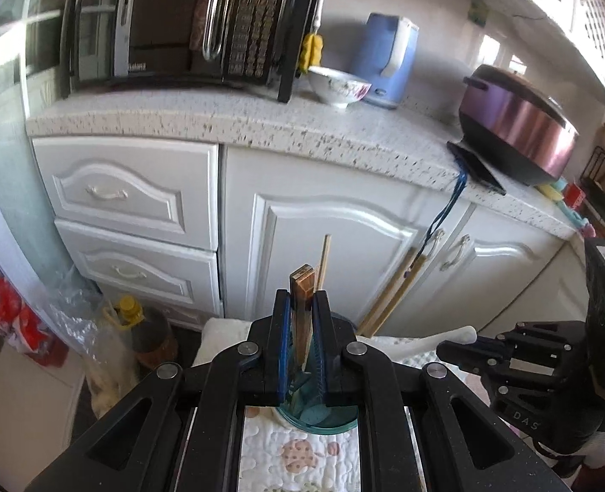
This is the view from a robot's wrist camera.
* **the spot at pixel 165,43 camera distance:** 302 mm.
* **distance between the spot at pixel 165,43 and the spot at pixel 237,308:** 635 mm.
* **distance camera to the spot at pixel 99,97:** 334 mm.
* **distance camera to the spot at pixel 142,70:** 334 mm.
* **the spot at pixel 237,308 camera depth:** 669 mm.
* **camera-to-spot at pixel 204,47 distance:** 297 mm.
* **the spot at pixel 307,27 distance to camera:** 436 mm.
